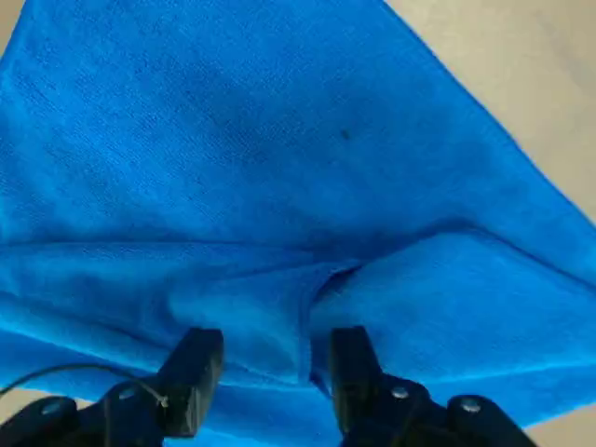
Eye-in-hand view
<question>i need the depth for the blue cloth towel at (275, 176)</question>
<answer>186 millimeters</answer>
